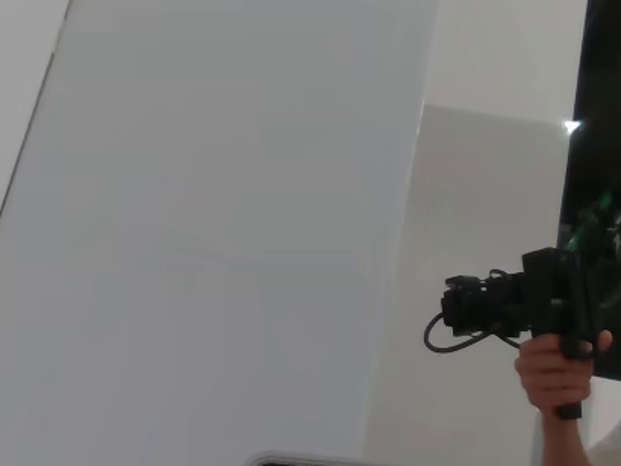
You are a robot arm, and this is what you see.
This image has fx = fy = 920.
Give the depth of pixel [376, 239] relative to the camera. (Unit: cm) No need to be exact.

Approximately 93 cm.

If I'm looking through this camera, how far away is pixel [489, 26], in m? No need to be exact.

Roughly 2.47 m from the viewpoint.

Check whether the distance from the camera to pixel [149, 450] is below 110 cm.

Yes.

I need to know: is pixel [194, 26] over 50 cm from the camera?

Yes.

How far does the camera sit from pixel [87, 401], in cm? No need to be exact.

The depth is 85 cm.

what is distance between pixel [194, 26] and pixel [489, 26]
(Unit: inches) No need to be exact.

Looks like 63 in.

